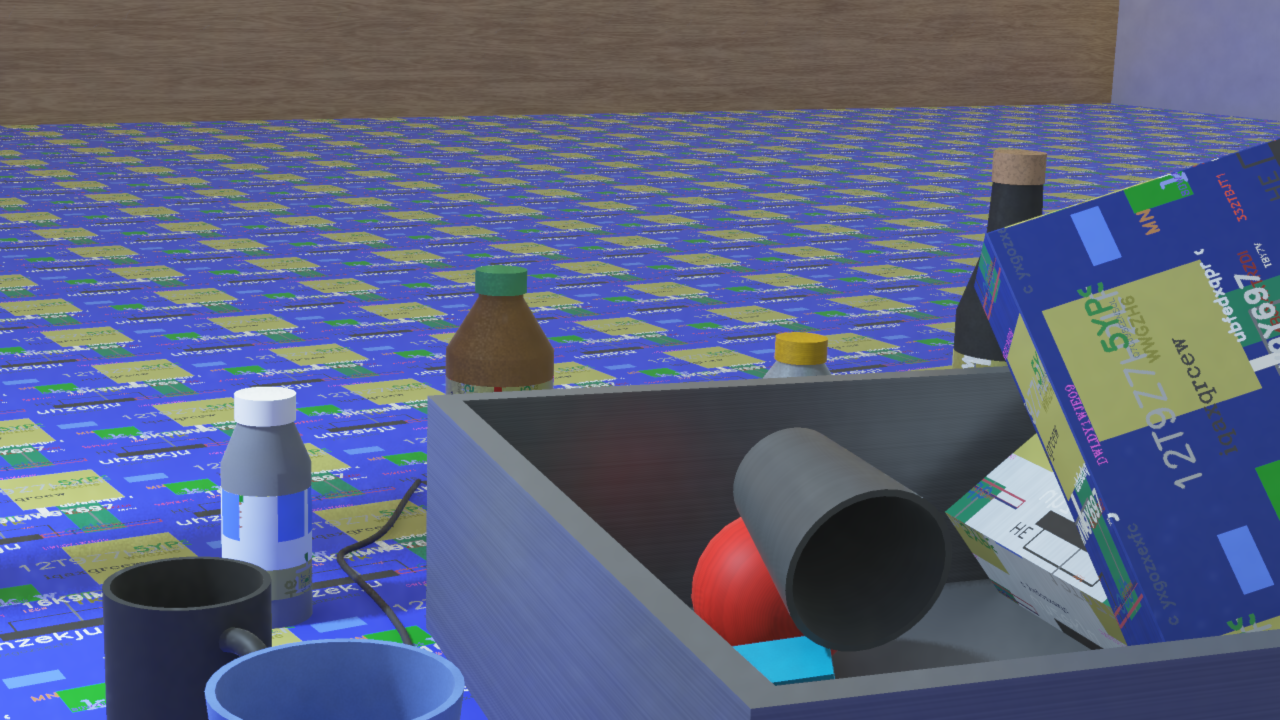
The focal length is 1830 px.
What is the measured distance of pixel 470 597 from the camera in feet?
2.73

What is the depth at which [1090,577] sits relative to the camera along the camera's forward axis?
854 mm

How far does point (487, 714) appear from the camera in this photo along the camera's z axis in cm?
81.2

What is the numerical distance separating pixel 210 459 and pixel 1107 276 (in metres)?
0.67

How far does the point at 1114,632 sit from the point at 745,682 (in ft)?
1.18

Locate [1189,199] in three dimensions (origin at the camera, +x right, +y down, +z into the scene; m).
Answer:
(0.232, -0.068, 0.774)

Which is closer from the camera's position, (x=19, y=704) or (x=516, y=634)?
(x=516, y=634)

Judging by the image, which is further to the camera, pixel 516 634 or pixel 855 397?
pixel 855 397

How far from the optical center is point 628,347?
1.61 metres

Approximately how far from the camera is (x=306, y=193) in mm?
2588

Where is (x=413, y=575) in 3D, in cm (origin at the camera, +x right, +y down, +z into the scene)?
(-12.3, 11.7, 99.8)

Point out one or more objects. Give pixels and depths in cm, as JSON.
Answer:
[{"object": "bottle", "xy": [270, 499], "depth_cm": 89.8}]

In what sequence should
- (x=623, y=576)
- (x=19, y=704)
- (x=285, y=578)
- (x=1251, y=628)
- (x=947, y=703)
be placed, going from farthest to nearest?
(x=285, y=578) > (x=19, y=704) > (x=1251, y=628) > (x=623, y=576) > (x=947, y=703)

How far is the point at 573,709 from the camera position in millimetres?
690

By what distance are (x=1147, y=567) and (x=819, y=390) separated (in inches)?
10.42

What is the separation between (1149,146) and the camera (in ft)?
12.27

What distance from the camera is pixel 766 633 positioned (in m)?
0.83

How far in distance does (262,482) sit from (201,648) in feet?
0.60
